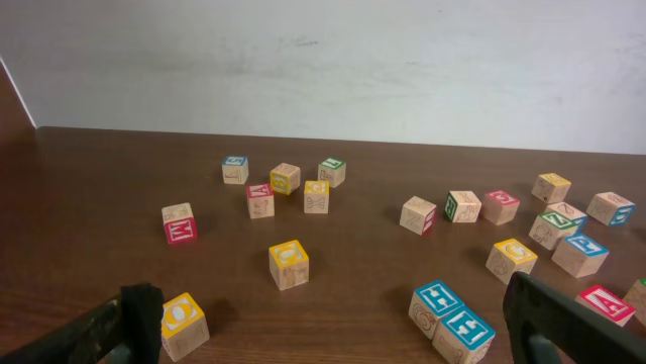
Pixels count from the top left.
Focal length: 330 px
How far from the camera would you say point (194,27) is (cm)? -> approx. 54.5cm
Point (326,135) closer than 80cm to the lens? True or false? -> true
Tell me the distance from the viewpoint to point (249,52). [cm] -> approx. 56.2cm
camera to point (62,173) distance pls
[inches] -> approx. 19.3in
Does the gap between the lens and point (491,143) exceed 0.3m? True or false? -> true
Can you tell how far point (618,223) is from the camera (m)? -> approx. 0.425m
